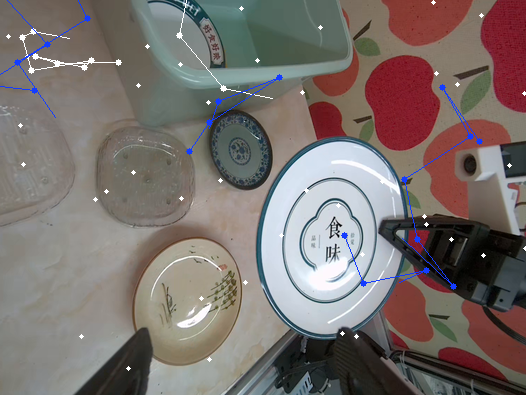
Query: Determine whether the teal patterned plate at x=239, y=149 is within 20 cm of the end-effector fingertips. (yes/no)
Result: no
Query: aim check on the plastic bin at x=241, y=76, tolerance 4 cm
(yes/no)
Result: no
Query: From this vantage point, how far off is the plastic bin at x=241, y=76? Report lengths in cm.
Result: 26.1
